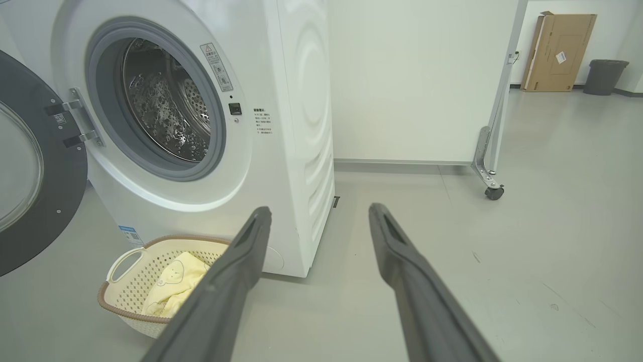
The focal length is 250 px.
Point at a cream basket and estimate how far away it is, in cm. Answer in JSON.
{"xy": [123, 290], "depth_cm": 56.8}
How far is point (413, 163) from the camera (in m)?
1.116
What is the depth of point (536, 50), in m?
2.354
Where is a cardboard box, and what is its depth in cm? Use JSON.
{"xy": [563, 30], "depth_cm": 225.6}
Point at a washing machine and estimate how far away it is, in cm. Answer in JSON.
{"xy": [233, 149], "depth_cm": 51.0}
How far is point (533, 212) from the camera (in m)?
0.845
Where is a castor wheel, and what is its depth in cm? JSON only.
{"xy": [494, 192], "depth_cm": 91.8}
